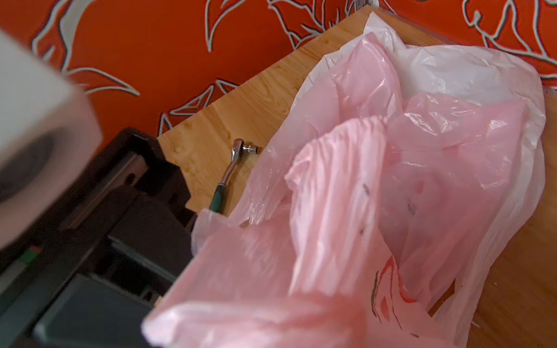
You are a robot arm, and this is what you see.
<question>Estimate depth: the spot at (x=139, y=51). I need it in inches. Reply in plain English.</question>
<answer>The distance from the camera to the spot at (x=139, y=51) is 23.9 inches.</answer>
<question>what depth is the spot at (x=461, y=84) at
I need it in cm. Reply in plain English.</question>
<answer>From the lens, the spot at (x=461, y=84) is about 45.1 centimeters away.</answer>
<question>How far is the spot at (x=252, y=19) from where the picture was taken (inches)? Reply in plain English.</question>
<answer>Measured from the camera, the spot at (x=252, y=19) is 26.6 inches away.</answer>
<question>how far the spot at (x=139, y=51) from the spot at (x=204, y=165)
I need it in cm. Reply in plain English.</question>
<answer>Going straight from the spot at (x=139, y=51) to the spot at (x=204, y=165) covers 23.2 centimeters.</answer>
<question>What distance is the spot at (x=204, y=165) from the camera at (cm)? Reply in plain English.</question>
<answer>The range from the camera to the spot at (x=204, y=165) is 58.0 centimeters.</answer>
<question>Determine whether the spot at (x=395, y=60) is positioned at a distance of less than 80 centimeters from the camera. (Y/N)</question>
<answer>Y</answer>
